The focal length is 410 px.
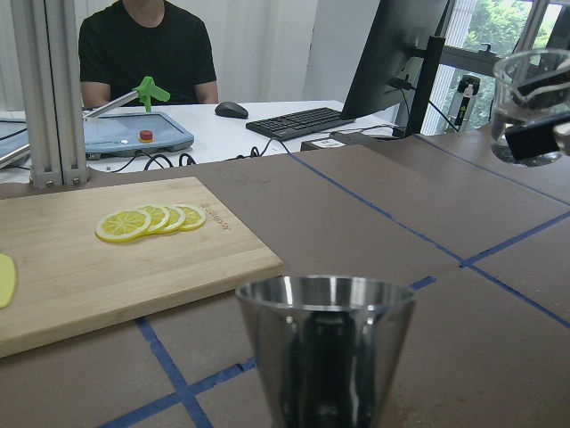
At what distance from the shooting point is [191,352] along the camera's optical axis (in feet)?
1.140

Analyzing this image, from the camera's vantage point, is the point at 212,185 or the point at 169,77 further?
the point at 169,77

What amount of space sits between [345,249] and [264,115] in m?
0.960

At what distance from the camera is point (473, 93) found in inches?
48.77

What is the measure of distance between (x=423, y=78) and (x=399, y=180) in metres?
0.447

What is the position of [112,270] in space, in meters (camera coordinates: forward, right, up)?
(0.398, -0.166, -0.052)

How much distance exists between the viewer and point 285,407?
0.102m

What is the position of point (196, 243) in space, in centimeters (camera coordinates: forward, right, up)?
(45.9, -9.9, -3.1)

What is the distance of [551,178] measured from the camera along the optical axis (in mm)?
921

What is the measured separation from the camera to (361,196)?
0.685 metres

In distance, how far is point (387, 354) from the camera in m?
0.102

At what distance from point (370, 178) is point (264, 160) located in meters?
0.196

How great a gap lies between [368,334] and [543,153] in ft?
0.632

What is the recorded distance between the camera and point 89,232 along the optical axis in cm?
44.9

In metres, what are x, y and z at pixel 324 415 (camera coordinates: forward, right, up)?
(0.100, 0.009, -0.048)

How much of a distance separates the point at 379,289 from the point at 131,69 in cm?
153.5

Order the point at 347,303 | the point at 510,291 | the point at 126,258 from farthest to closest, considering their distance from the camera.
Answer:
the point at 510,291, the point at 126,258, the point at 347,303

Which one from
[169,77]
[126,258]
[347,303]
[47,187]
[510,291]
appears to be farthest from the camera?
[169,77]

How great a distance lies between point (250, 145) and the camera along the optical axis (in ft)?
3.691

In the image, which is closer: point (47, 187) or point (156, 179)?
point (47, 187)

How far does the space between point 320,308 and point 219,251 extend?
37.0 cm

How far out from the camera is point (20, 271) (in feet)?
1.238

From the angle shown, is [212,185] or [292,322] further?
[212,185]
